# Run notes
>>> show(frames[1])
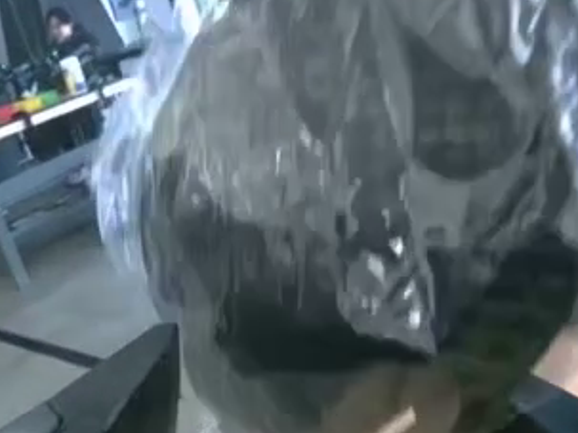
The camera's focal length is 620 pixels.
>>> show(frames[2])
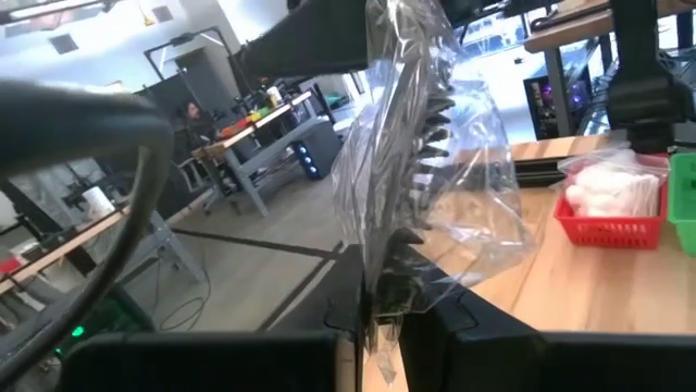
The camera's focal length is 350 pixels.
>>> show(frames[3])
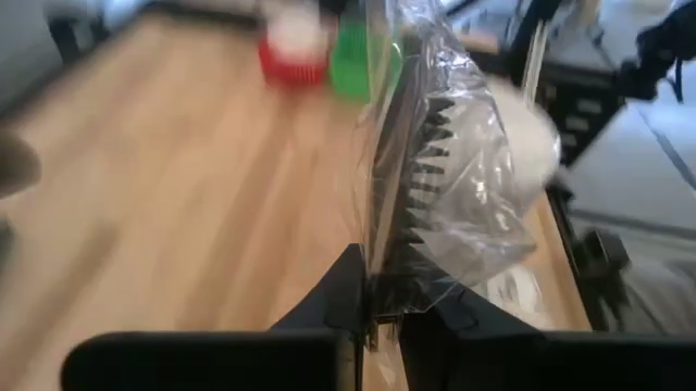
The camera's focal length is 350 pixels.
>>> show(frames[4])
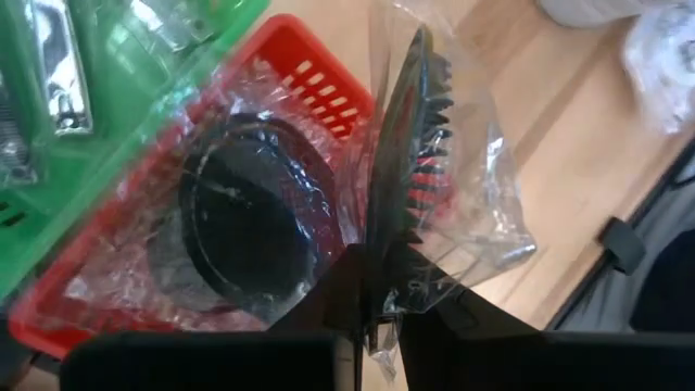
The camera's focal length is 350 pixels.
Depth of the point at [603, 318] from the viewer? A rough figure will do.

0.3 metres

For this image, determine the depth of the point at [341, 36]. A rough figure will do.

0.2 metres

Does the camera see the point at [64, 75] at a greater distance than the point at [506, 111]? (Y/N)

N

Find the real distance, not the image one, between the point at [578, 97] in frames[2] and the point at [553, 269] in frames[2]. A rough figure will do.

2.6 metres

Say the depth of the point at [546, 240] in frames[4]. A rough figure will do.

0.3 metres

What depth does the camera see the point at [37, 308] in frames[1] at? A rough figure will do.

3.2 metres

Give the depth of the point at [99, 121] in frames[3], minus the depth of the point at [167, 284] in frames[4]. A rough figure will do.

0.4 metres

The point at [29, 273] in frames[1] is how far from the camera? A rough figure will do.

3.6 metres

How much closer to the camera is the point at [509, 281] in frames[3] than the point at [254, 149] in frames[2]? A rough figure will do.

3.5 metres

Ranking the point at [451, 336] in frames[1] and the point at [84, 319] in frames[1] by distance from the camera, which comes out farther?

The point at [84, 319] in frames[1]

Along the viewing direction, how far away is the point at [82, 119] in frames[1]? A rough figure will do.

3.9 metres

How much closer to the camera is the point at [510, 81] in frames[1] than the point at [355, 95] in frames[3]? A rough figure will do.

0.5 metres

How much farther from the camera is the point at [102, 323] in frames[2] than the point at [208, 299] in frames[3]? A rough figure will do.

2.1 metres

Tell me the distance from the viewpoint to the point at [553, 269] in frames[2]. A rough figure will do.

0.5 metres

